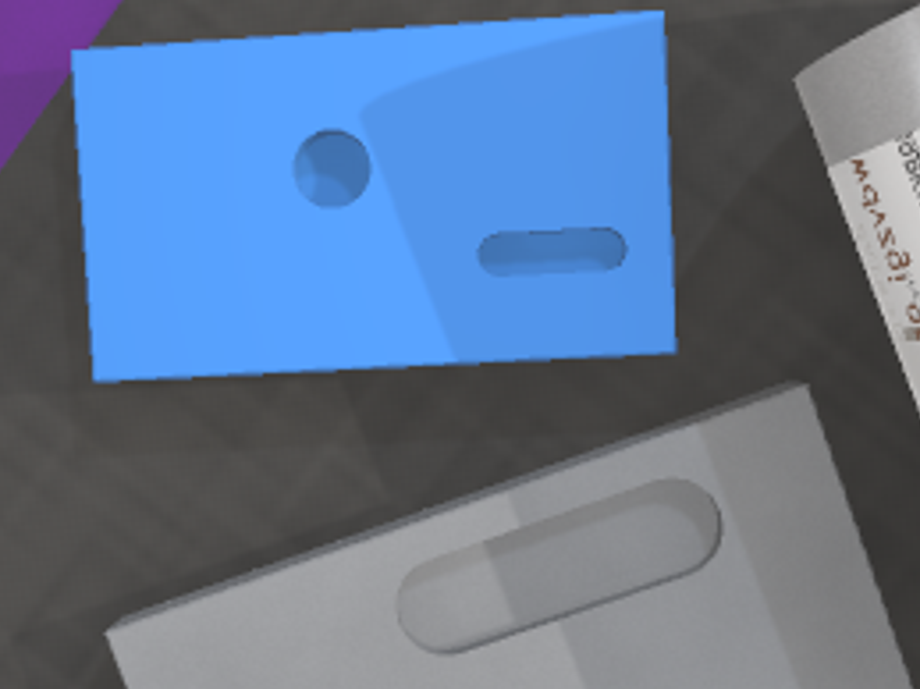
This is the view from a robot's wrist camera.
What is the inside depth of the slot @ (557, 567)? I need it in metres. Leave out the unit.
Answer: 0.004
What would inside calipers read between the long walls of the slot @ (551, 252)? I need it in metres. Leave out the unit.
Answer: 0.007
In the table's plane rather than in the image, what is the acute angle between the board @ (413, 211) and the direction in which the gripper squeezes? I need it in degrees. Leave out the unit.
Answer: 3
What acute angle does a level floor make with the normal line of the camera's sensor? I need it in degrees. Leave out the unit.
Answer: 89
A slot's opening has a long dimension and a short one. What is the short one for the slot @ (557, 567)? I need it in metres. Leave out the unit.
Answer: 0.018
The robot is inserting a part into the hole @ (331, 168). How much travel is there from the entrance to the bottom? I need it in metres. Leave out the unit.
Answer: 0.005
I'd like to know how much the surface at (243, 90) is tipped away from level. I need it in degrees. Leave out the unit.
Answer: 0
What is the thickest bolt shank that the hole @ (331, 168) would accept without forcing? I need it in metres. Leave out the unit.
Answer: 0.013
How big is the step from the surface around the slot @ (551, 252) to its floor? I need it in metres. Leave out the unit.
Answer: 0.004
